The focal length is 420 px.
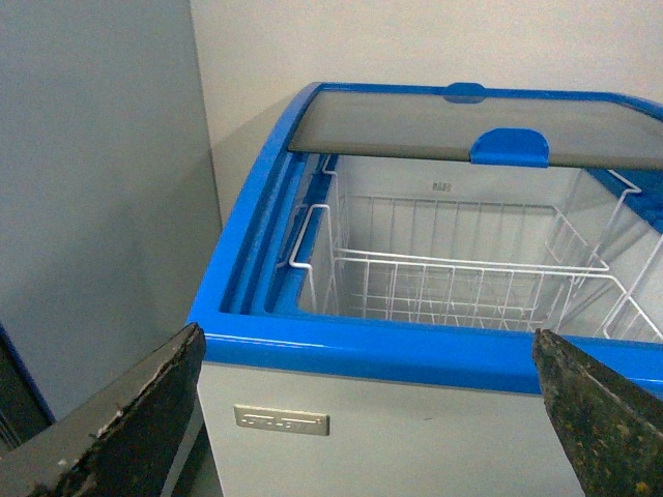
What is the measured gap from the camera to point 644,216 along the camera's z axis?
0.50 m

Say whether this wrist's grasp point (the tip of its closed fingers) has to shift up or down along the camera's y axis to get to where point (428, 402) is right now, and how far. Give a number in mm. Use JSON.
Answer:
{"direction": "down", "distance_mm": 76}

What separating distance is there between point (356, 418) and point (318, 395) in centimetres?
3.4

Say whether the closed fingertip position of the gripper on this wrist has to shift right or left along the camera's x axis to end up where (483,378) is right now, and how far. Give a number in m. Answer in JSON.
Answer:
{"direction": "right", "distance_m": 0.083}

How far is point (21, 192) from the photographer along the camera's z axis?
43.3 centimetres

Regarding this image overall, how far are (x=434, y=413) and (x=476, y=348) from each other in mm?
58

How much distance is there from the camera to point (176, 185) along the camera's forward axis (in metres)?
0.73

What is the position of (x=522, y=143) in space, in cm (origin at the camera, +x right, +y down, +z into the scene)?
(19.8, -11.6, 42.6)

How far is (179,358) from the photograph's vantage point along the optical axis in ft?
0.28

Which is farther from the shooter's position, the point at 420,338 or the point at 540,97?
the point at 540,97

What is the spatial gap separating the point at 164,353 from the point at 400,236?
747 mm

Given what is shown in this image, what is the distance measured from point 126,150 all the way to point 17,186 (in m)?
0.18

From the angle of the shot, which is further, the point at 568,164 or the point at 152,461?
the point at 568,164

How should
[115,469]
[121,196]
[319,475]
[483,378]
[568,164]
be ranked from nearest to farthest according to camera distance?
[115,469]
[483,378]
[319,475]
[568,164]
[121,196]

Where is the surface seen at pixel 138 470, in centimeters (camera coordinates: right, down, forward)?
(-3.4, 3.8, 7.3)

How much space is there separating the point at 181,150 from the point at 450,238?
1.722 feet

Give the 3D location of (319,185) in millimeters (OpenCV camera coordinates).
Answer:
(-16, -91, 549)

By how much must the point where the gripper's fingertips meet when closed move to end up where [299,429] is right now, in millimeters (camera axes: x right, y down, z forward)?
(-32, 109, 205)

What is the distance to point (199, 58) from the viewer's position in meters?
0.76

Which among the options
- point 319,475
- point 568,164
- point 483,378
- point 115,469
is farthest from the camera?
point 568,164

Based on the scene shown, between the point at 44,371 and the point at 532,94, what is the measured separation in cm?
81.5

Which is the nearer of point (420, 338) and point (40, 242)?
point (420, 338)

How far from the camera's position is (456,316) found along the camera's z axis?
769 mm

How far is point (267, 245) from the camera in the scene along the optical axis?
0.37 m

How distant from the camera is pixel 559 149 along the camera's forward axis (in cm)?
45.8

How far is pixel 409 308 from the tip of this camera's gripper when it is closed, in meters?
0.69

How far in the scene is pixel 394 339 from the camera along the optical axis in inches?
10.29
